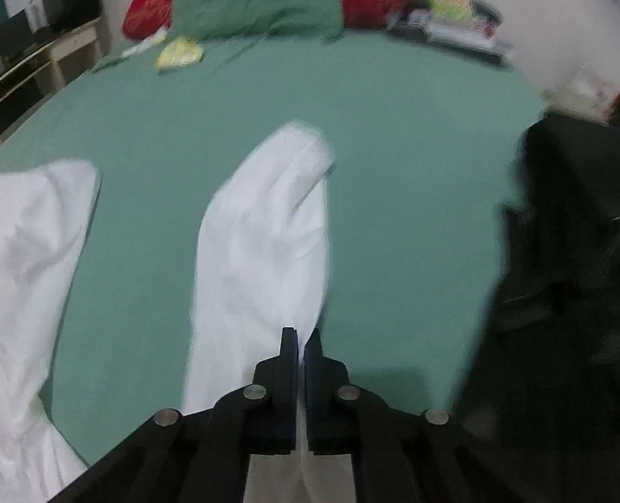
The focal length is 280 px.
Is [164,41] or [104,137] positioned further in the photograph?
[164,41]

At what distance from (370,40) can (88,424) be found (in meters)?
0.806

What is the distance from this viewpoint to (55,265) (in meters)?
0.171

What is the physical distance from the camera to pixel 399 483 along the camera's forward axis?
44mm

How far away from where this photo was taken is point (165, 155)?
0.827ft

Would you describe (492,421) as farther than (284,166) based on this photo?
No

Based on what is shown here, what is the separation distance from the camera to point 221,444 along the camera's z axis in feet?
0.181

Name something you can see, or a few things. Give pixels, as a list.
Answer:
- jacket (2, 283)
- dark garment (584, 260)

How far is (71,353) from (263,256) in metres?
0.155

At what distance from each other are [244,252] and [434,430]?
0.129 m

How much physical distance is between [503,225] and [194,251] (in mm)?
238

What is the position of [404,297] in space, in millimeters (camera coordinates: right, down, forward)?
(56, 27, 160)

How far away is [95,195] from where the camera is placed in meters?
0.224

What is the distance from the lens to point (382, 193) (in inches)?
8.26

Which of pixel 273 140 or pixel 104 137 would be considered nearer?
pixel 273 140

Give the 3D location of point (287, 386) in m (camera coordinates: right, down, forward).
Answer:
(-0.007, 0.044, 0.084)

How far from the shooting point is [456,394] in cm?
12.4

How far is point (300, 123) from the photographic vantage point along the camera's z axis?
0.272 meters
